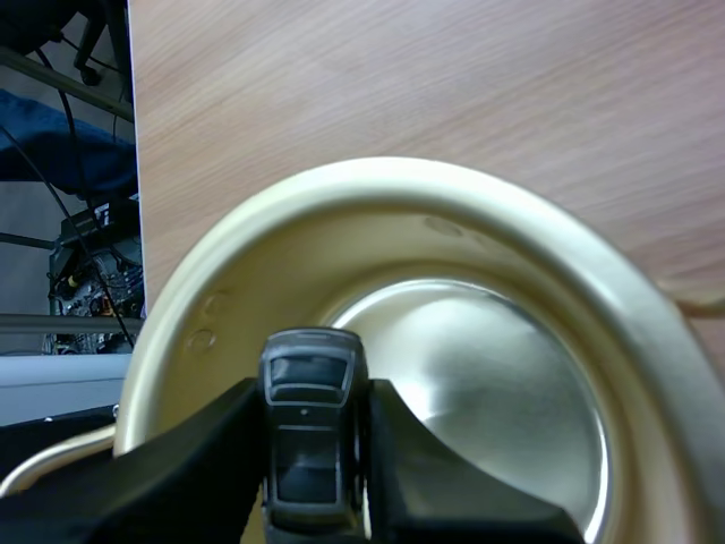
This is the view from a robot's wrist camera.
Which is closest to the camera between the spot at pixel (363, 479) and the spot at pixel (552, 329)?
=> spot at pixel (363, 479)
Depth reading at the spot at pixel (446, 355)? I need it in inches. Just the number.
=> 6.4
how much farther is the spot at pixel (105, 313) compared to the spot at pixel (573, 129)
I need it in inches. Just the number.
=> 35.7
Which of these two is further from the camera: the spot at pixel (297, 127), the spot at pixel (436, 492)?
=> spot at pixel (297, 127)
